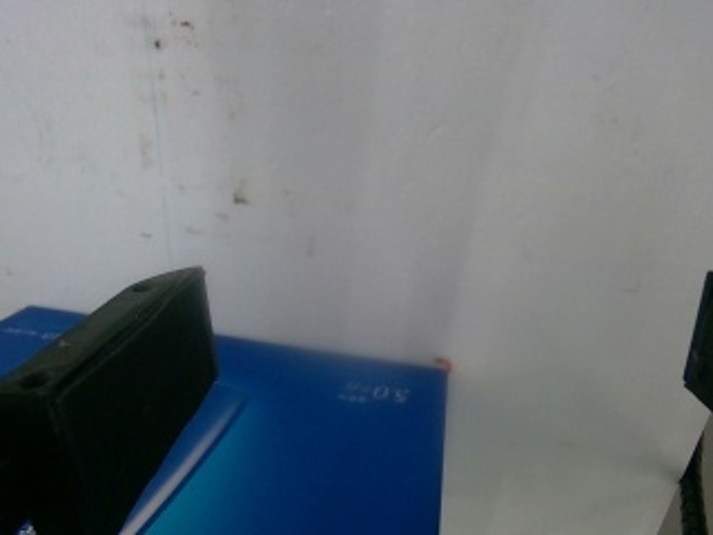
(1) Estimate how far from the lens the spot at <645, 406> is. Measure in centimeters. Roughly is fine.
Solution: 24 cm
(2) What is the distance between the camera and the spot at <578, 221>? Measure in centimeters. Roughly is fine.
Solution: 22 cm
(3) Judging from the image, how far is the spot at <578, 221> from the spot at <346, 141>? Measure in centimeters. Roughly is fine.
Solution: 11 cm
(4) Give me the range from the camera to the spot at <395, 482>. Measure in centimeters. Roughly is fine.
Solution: 19 cm
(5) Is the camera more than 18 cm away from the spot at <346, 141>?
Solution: yes
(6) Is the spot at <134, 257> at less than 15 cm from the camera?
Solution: no
